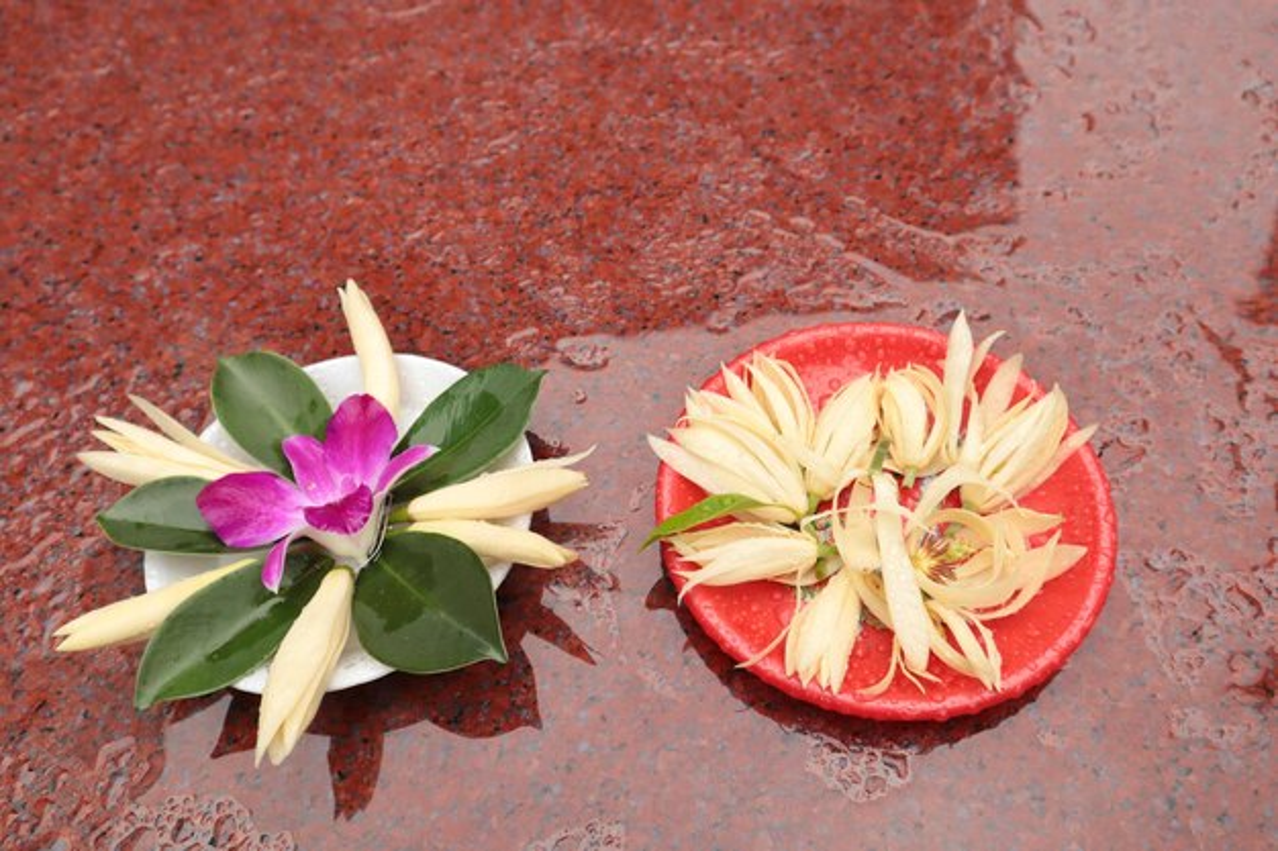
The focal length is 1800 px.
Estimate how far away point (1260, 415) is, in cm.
51.3
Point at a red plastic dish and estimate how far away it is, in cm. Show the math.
Position in the image: (1015, 633)
Opposite edges: (664, 466), (1085, 633)
Size in pixels = √((1085 - 664)² + (633 - 466)²) = 453 px
True size ≈ 11.4 cm
Depth = focal length · true size / size in pixels = 1800 · 11.4 / 453 = 45.3 cm
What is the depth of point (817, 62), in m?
0.614
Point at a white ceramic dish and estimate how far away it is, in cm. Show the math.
Position in the image: (339, 388)
Opposite edges: (233, 686), (450, 364)
Size in pixels = √((450 - 233)² + (686 - 364)²) = 388 px
True size ≈ 10.8 cm
Depth = focal length · true size / size in pixels = 1800 · 10.8 / 388 = 50.1 cm
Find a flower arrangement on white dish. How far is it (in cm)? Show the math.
Position in the image: (325, 527)
Opposite edges: (56, 633), (586, 454)
Size in pixels = √((586 - 56)² + (633 - 454)²) = 559 px
True size ≈ 14.0 cm
Depth = focal length · true size / size in pixels = 1800 · 14.0 / 559 = 45.1 cm
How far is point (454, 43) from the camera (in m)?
0.632
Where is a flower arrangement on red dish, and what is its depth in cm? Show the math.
Position in the image: (874, 511)
Opposite edges: (658, 498), (1111, 531)
Size in pixels = √((1111 - 658)² + (531 - 498)²) = 454 px
True size ≈ 11.6 cm
Depth = focal length · true size / size in pixels = 1800 · 11.6 / 454 = 46.0 cm
